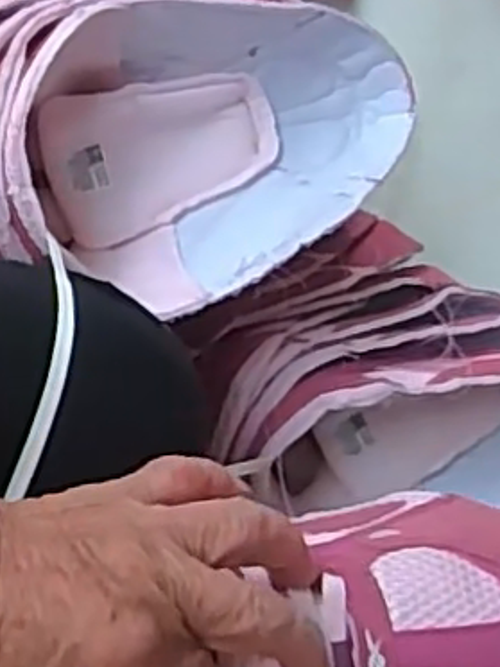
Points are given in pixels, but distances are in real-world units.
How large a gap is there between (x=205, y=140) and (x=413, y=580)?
0.279 meters

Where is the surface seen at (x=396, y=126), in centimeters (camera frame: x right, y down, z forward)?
(8.3, -11.7, 59.6)

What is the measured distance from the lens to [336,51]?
588 mm

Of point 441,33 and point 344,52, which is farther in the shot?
point 441,33

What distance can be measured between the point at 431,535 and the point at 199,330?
23.0cm

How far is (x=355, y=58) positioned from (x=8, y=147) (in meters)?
0.225

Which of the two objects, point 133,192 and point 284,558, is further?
point 133,192

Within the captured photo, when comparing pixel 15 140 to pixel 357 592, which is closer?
pixel 357 592

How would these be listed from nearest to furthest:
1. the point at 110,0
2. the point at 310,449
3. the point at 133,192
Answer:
the point at 110,0, the point at 133,192, the point at 310,449

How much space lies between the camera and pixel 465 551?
0.391 meters

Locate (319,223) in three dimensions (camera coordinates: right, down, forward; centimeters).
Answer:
(3.6, -5.8, 55.6)

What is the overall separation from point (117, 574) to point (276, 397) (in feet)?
1.008

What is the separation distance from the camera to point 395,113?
60.0 centimetres

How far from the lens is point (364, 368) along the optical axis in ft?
2.039

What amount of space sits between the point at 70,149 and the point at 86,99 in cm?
2.8

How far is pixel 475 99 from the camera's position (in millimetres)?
869

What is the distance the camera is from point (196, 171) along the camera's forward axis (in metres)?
0.573

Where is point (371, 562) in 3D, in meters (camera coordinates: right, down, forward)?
(0.041, 0.078, 0.387)

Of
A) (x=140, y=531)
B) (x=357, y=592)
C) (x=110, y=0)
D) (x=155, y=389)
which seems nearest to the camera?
(x=140, y=531)

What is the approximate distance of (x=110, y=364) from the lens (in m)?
0.414

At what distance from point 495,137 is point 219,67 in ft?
1.212

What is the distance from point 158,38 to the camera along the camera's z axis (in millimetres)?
536

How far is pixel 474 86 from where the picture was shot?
867mm
